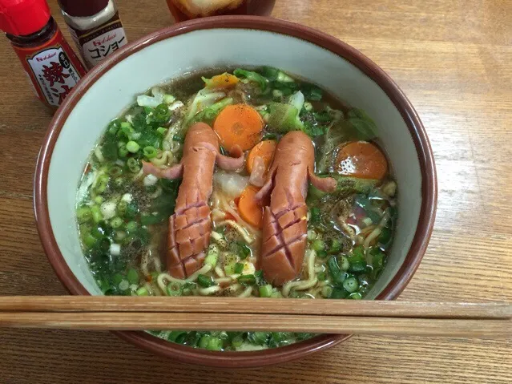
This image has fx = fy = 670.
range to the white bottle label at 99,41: 40.1 cm
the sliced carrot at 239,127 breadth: 3.0 cm
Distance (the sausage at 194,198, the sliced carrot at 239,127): 6.3 cm
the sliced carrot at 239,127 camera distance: 40.0 cm
